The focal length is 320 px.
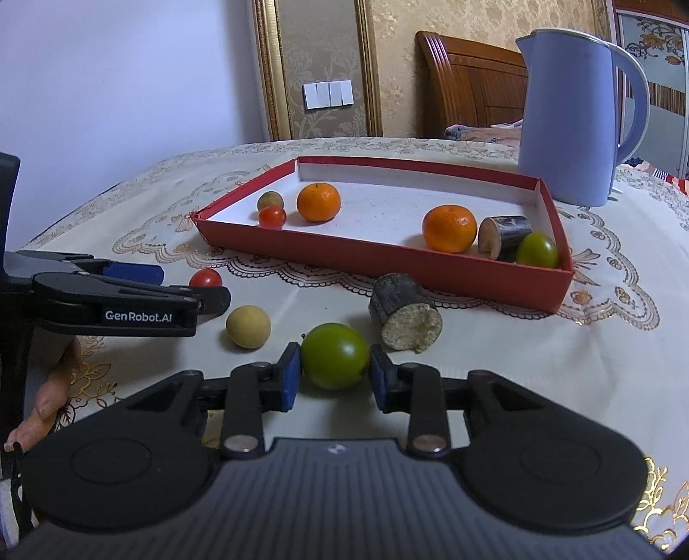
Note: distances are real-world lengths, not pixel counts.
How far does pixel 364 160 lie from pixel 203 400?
349 mm

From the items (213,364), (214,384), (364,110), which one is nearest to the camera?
(214,384)

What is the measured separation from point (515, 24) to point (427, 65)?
744 millimetres

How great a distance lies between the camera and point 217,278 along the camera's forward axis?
8.96 inches

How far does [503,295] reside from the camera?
187mm

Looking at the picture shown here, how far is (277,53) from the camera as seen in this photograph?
81.4 cm

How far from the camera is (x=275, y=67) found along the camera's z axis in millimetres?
834

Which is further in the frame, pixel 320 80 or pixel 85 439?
pixel 320 80

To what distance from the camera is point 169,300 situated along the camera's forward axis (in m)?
0.137

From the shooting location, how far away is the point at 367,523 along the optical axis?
3.8cm

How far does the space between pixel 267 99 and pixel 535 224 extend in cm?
88.8

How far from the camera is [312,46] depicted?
2.795 ft

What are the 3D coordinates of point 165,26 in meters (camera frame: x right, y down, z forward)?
(-0.544, -0.787, 0.689)

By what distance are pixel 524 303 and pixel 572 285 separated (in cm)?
5.8

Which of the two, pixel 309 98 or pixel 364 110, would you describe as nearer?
pixel 309 98

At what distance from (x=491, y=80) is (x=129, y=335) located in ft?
5.030

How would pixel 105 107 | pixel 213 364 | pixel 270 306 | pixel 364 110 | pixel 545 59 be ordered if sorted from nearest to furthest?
1. pixel 213 364
2. pixel 270 306
3. pixel 545 59
4. pixel 105 107
5. pixel 364 110

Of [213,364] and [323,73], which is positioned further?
[323,73]

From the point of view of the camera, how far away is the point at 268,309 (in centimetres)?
21.6

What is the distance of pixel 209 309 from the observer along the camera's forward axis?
0.202m

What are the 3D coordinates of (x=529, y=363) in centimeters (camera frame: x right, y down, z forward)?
(10.7, 5.0, 14.9)

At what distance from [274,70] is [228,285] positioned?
2.870 ft

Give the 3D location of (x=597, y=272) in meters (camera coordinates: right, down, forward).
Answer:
(0.218, -0.001, 0.202)
